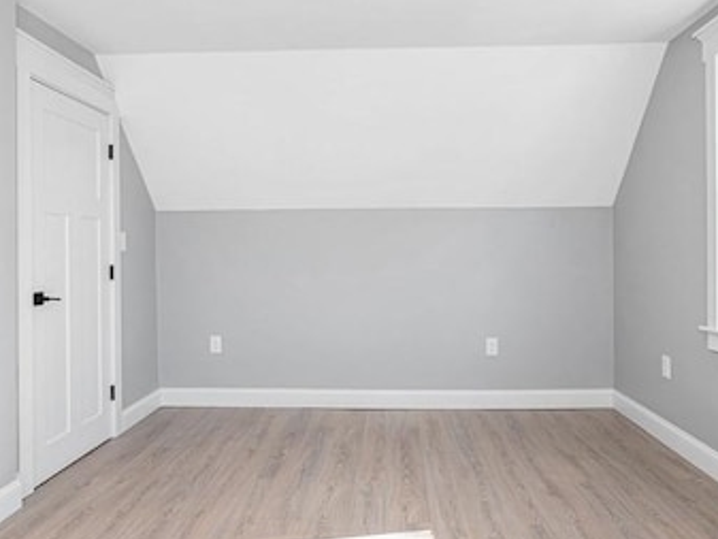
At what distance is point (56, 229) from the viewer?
10.8 ft

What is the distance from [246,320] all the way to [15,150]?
208 cm

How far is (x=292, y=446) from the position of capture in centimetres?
369

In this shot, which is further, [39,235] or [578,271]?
[578,271]

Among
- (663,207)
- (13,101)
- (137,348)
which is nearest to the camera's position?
(13,101)

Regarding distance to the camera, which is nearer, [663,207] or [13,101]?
[13,101]

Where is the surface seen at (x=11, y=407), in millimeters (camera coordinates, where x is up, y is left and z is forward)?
(-604, 1517, 2862)

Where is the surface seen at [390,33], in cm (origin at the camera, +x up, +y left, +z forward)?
(126, -17, 340)

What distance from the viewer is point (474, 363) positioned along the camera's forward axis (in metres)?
4.53

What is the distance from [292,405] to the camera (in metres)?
4.59

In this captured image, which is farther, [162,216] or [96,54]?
[162,216]

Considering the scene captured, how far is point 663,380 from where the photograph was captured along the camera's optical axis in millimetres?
3658

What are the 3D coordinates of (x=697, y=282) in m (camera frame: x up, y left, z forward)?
(-0.06, -1.72, 3.24)

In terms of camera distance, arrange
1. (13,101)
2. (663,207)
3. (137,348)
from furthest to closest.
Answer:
1. (137,348)
2. (663,207)
3. (13,101)

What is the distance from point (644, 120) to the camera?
3895 mm

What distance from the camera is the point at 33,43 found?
302 cm

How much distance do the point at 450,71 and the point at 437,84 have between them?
0.11 metres

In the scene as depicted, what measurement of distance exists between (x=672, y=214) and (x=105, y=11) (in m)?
3.13

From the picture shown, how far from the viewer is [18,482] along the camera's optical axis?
2863mm

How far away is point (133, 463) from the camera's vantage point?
135 inches

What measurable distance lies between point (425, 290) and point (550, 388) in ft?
3.65

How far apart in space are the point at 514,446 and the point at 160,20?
296 cm

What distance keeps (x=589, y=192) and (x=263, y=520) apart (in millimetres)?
3058
